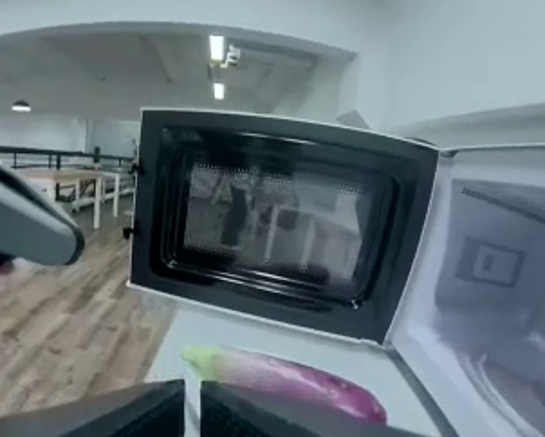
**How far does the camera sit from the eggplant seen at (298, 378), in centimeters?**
About 19.3 centimeters.

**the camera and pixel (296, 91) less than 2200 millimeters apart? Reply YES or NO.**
NO.

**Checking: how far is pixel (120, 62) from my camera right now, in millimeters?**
About 3557 millimeters.

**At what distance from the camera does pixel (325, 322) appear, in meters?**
About 0.331 meters.

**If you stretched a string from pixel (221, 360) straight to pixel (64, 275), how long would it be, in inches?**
About 91.5 inches.

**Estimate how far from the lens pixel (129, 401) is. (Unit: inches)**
About 2.8 inches.

